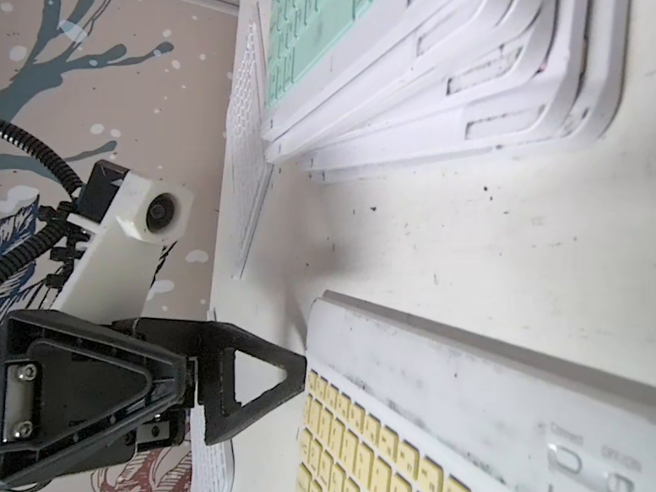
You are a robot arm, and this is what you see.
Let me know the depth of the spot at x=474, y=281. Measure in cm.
~17.4 centimetres
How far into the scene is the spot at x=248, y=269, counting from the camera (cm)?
~53.7 centimetres
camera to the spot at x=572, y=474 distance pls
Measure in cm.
~12.3 centimetres
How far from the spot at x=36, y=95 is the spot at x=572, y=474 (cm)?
~80.1 centimetres
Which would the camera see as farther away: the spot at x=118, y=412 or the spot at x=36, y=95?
the spot at x=36, y=95
